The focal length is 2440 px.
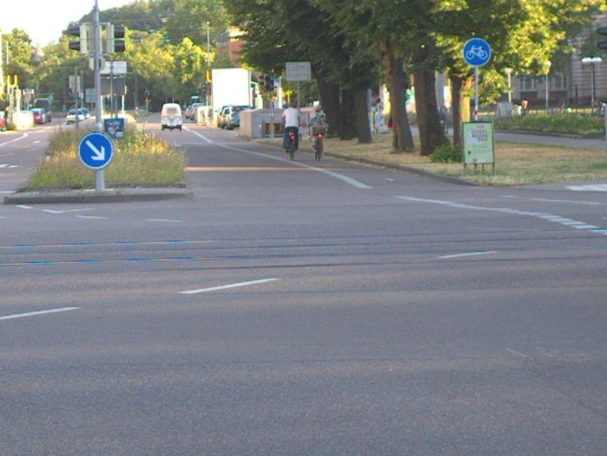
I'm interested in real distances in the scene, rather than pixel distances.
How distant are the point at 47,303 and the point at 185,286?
5.53 ft

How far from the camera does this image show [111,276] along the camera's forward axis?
21961 millimetres

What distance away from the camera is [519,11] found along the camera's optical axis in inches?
2280

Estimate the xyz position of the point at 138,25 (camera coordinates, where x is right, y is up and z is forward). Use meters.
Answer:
(-3.12, 3.80, 45.98)

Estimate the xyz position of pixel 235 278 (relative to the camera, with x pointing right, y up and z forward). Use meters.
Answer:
(-0.60, -0.44, 21.47)

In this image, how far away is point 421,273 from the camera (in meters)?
21.4

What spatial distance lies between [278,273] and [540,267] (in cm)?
234

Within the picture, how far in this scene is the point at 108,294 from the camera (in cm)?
1979

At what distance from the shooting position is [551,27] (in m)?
60.0

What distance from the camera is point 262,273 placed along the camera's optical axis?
2188cm

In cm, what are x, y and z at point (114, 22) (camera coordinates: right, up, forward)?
(-356, 385, 4598)

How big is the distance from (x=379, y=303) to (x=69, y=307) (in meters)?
2.40

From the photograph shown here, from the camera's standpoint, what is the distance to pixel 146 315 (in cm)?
1814

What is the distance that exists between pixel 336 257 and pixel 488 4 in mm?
35483

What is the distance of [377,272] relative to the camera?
859 inches

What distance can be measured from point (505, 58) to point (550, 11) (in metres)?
5.62

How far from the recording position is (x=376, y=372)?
14.6 m
